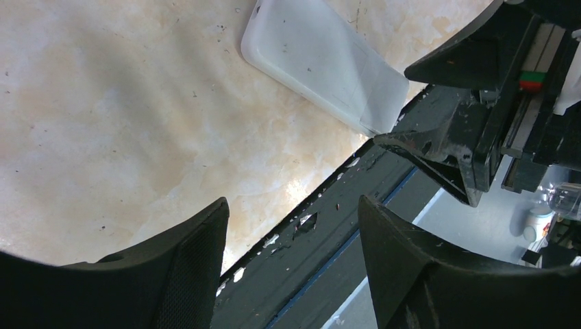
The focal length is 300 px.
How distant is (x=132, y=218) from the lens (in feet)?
0.52

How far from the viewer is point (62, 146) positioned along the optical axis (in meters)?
0.13

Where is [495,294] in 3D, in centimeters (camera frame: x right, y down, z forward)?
(3.4, 2.2, 4.9)

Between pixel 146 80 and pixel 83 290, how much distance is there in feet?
0.40

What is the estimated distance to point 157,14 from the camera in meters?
0.14

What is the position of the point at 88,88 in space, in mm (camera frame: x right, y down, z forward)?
(-94, -35, 133)

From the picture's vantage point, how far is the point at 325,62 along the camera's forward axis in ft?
0.60

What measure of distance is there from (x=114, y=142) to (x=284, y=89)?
0.337ft

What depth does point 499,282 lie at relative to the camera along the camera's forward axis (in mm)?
48

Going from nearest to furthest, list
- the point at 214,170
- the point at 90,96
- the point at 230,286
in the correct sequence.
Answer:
1. the point at 90,96
2. the point at 214,170
3. the point at 230,286

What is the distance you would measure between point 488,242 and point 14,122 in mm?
577

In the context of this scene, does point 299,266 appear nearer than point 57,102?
No

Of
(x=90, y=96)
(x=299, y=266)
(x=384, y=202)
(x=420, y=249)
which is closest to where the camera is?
(x=420, y=249)

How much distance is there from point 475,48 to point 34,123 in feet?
0.74

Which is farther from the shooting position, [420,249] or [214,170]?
[214,170]

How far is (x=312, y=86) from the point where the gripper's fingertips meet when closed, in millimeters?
77

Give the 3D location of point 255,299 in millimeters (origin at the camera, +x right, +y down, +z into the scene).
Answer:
(-30, 100, 220)

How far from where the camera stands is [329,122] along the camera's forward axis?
0.22m

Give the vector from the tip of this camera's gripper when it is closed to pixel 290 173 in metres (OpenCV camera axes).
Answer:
(-0.003, -0.013, 0.064)

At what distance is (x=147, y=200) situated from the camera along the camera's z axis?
0.16 metres

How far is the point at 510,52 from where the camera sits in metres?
0.16

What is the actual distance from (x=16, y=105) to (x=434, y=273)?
164 mm

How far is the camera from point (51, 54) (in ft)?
0.40

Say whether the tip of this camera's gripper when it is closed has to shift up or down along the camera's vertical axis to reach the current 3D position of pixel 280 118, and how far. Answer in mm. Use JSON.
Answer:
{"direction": "up", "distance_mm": 50}

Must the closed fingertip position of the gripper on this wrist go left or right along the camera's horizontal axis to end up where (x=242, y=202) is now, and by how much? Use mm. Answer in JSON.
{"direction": "left", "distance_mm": 35}

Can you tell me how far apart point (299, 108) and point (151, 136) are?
0.10 m

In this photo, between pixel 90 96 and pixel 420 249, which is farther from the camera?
pixel 90 96
